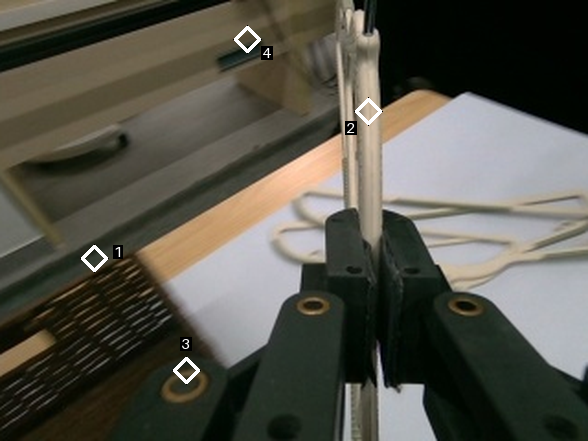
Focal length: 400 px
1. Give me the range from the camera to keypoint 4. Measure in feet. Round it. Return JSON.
{"value_ft": 5}
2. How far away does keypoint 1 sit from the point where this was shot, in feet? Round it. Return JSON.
{"value_ft": 5}
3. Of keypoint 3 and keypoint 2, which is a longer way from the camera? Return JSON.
{"value": "keypoint 2"}
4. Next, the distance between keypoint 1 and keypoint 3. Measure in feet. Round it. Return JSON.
{"value_ft": 5}
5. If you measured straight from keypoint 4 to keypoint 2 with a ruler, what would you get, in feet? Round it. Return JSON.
{"value_ft": 5}
